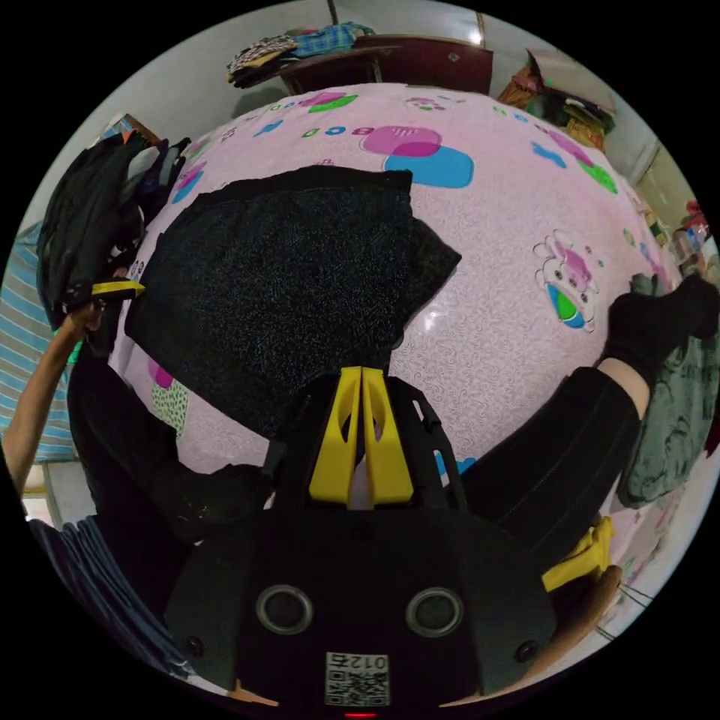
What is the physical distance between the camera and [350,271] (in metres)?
0.23

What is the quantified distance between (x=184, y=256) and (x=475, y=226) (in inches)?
20.20

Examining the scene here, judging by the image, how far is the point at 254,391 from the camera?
0.785 feet

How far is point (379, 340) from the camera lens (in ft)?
0.73

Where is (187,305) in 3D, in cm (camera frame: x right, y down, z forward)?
(-28.8, -10.2, 27.6)

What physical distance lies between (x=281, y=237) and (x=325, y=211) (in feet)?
0.24

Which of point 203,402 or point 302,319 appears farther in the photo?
point 203,402

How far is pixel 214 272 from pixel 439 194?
1.223 ft

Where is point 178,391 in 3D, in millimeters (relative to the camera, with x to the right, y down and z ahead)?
(-341, 46, 312)

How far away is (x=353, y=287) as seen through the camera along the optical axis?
22.9 cm

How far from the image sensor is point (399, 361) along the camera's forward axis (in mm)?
239

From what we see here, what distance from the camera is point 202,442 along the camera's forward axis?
290 mm

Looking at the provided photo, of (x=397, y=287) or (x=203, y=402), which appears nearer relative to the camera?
(x=397, y=287)

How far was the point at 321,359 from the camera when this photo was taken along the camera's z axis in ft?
0.75

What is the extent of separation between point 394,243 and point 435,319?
10.3 cm

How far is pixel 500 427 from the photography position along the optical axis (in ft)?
0.69

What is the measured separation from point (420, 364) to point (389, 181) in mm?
276

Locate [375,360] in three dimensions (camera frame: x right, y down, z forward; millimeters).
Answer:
(18, -7, 224)

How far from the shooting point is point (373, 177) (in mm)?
247

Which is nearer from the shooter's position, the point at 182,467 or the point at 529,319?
the point at 529,319

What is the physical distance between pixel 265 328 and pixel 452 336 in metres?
0.22
